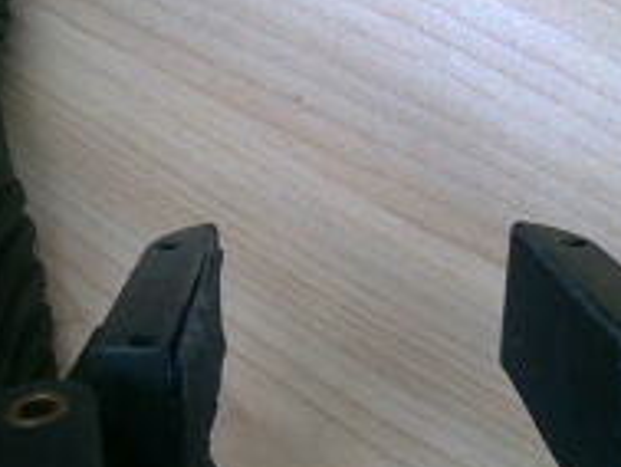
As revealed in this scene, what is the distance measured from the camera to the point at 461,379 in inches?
6.02

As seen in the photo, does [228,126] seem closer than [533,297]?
No

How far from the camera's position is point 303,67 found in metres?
0.158

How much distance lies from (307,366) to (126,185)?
0.055 metres

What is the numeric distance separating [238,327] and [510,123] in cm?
7.4

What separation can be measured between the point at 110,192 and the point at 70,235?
1.2cm

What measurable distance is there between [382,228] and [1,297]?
77 millimetres

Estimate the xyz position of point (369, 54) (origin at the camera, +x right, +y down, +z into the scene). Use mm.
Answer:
(13, -40, 158)

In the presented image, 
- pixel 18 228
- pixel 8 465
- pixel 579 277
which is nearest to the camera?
pixel 8 465

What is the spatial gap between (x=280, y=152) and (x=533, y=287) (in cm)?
7.5

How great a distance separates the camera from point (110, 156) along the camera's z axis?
0.155 meters

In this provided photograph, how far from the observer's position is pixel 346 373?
153 millimetres

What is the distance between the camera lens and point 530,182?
0.514 ft

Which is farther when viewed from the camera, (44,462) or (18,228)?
(18,228)

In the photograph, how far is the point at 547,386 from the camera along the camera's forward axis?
91 mm

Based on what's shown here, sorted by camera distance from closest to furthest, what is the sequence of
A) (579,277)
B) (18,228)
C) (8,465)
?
1. (8,465)
2. (579,277)
3. (18,228)

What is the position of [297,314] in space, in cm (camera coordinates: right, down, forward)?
(-0.3, 1.7, 15.3)

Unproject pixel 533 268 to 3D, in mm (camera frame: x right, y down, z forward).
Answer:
(29, 5, 95)

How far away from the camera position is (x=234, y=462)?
0.494 feet

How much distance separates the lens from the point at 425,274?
0.155m

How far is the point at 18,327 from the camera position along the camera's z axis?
5.29 inches

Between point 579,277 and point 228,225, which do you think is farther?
point 228,225
